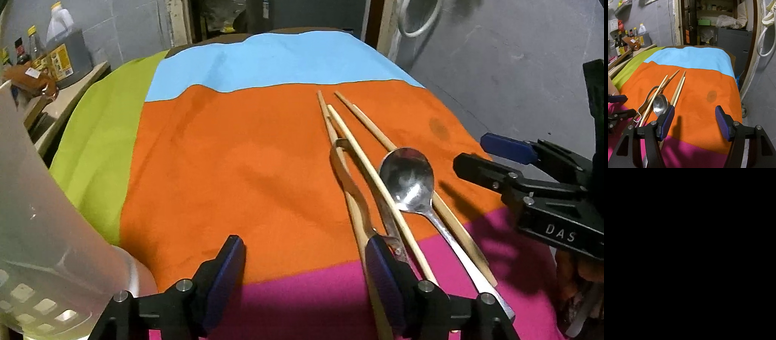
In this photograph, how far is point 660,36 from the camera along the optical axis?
2.106ft

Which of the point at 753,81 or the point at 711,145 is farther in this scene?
the point at 753,81

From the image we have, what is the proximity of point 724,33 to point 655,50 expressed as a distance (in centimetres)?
80.9

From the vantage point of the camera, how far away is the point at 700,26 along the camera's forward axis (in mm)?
1491

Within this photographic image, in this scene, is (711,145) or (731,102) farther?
(731,102)

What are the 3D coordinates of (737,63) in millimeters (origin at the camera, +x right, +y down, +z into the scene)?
(639, -283, 1012)

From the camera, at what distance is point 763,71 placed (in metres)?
0.566

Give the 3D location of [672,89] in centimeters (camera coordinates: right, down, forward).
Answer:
(-4.7, 1.3, 19.7)

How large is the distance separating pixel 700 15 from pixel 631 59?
1.737 meters

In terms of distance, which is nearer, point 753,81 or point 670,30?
point 670,30

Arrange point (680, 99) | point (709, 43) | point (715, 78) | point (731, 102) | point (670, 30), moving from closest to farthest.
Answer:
point (731, 102)
point (680, 99)
point (715, 78)
point (670, 30)
point (709, 43)

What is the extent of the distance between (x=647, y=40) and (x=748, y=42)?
45.69 inches

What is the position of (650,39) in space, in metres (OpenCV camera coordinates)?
(-0.417, -0.444, 0.672)

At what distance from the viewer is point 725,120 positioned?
0.245ft

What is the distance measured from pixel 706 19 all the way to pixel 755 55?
1488mm

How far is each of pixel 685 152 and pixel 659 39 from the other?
0.833 meters

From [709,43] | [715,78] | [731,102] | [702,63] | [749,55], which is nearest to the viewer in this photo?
[731,102]

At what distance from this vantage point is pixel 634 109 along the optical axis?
0.435 ft

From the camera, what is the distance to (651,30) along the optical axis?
60.8cm

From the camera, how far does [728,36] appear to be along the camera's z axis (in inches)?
31.57

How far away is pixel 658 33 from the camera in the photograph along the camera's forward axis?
626 millimetres

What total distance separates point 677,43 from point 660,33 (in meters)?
0.191

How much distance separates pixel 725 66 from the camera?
0.250 m
